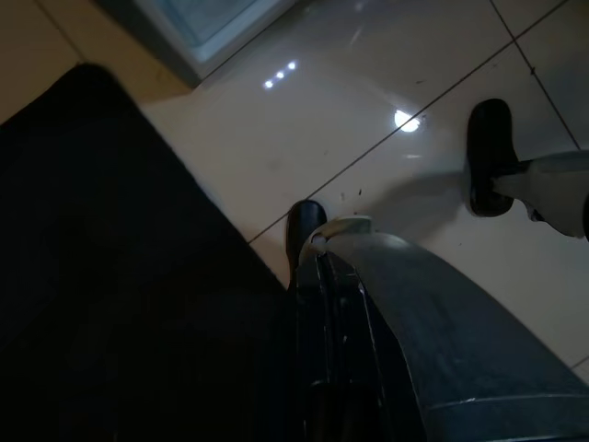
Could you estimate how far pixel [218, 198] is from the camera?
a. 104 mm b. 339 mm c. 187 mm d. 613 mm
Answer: d.
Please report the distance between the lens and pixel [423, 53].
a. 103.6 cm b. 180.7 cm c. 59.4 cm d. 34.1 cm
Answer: c.
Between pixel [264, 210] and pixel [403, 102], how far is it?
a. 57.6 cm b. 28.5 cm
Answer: b.
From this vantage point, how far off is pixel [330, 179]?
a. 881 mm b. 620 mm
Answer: b.
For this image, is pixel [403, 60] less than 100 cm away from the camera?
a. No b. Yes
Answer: b.
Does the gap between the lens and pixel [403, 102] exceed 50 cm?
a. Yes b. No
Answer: a.
